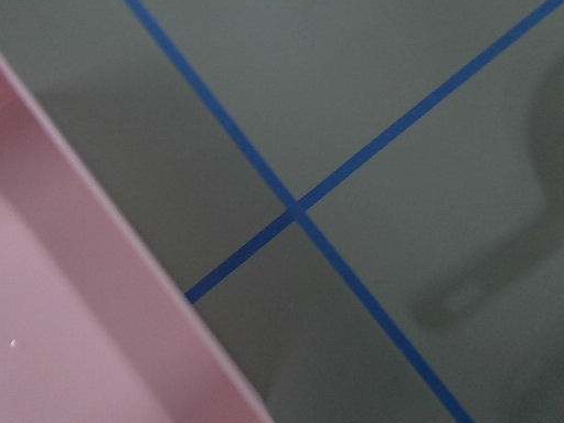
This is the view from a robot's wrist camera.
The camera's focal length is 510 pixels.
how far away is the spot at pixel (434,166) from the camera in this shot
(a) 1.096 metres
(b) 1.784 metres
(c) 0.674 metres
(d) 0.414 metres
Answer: d
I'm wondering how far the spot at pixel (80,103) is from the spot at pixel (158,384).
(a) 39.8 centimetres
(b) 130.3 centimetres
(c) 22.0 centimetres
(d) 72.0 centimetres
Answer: c
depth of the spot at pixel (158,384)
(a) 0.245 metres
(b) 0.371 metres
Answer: b
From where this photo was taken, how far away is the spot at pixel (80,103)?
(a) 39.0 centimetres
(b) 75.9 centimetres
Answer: a
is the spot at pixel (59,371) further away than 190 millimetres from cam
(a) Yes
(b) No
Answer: a
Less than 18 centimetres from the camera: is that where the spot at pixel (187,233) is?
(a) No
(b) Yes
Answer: a
